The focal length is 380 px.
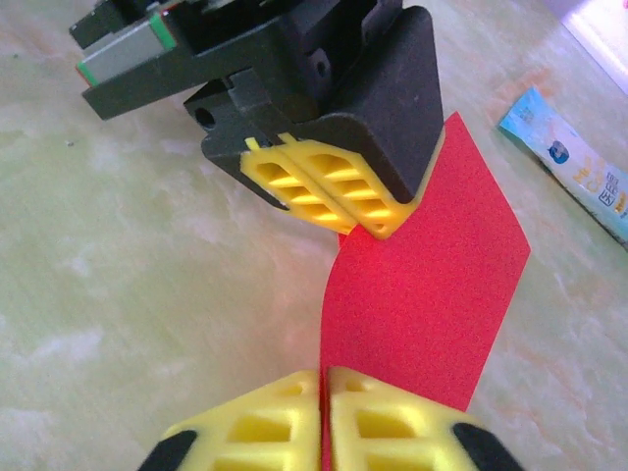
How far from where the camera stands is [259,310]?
146mm

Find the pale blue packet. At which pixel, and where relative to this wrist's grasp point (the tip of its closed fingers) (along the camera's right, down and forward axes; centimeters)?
(571, 164), offset (18.8, -9.0, 18.9)

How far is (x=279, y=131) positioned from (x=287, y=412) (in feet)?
0.19

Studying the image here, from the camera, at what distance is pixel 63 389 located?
0.360 ft

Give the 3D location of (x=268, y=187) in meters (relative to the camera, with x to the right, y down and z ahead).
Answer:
(-0.015, -0.015, 0.117)

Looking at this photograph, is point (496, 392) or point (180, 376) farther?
point (496, 392)

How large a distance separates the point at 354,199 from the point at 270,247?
0.06m

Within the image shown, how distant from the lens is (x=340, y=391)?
7.8 cm

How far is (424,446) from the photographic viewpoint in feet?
0.19

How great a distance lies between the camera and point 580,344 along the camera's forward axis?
0.22m

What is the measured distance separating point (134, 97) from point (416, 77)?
72 millimetres

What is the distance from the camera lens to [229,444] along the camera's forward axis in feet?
0.20

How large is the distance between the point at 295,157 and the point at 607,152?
1.281ft

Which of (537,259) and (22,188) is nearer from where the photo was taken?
(22,188)

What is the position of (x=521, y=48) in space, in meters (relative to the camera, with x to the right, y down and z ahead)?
(0.203, -0.186, 0.375)

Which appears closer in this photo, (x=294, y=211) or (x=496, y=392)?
(x=294, y=211)

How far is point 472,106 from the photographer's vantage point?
0.929 feet

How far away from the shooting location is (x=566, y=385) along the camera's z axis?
0.20 metres
